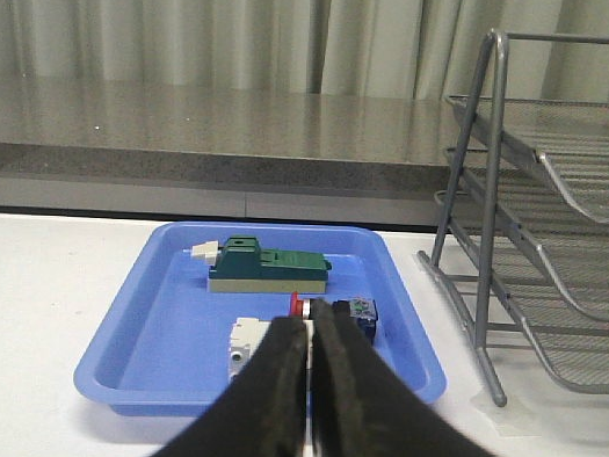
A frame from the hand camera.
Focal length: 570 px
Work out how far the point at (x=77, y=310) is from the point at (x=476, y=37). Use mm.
~1050 millimetres
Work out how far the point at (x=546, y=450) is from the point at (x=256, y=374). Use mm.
~370 millimetres
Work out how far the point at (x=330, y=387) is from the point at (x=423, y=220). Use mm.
~691 millimetres
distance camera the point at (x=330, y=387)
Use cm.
Roughly 9.3 centimetres.
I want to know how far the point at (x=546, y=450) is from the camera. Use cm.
39.4 centimetres or so.
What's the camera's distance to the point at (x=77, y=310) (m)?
Roughly 0.533 metres from the viewpoint.
